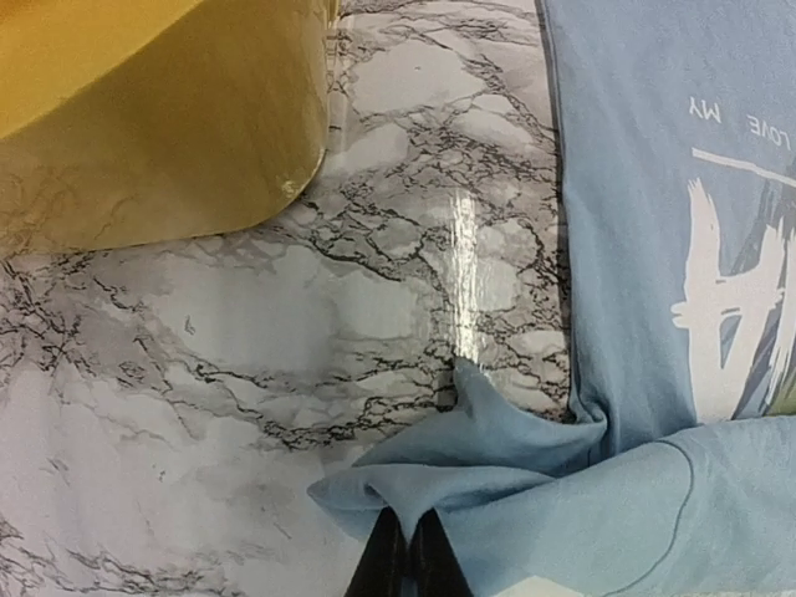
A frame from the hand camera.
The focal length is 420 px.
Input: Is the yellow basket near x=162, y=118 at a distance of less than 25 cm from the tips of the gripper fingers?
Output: Yes.
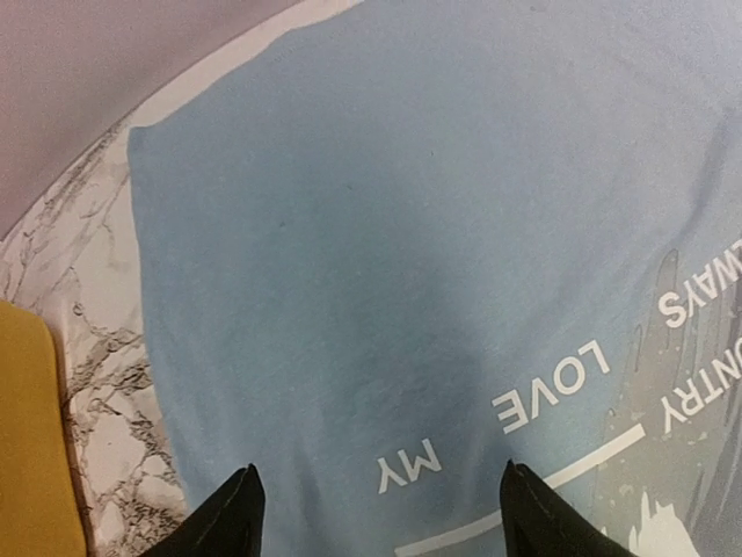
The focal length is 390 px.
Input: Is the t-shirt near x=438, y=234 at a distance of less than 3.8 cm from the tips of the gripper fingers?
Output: No.
